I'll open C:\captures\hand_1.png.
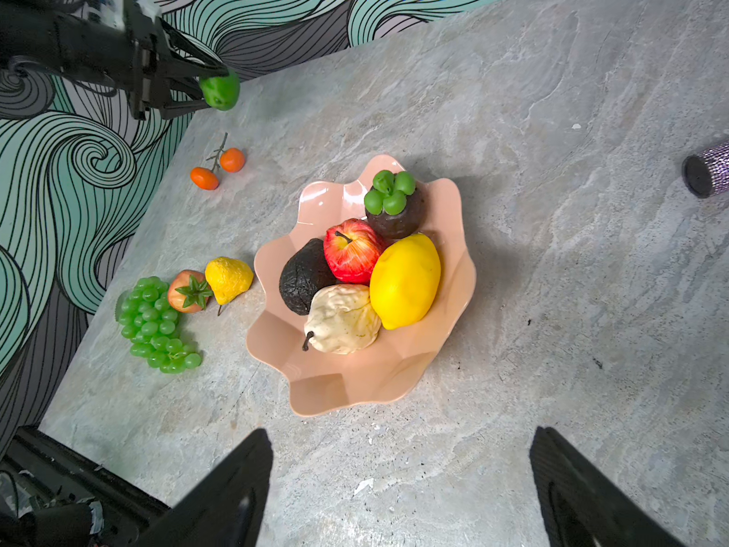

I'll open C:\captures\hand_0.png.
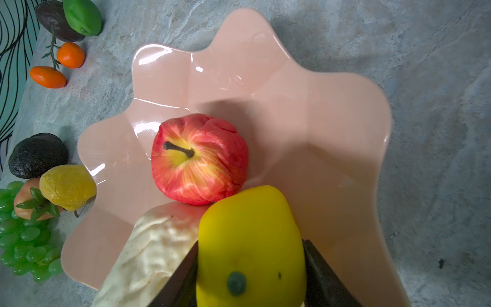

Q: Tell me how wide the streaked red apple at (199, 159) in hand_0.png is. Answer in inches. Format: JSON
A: {"estimate_in": 2.6}
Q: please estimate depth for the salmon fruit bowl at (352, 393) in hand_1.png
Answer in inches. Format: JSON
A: {"estimate_in": 10.8}
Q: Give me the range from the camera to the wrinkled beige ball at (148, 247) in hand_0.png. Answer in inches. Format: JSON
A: {"estimate_in": 4.4}
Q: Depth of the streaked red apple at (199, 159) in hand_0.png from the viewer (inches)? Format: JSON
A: {"estimate_in": 4.2}
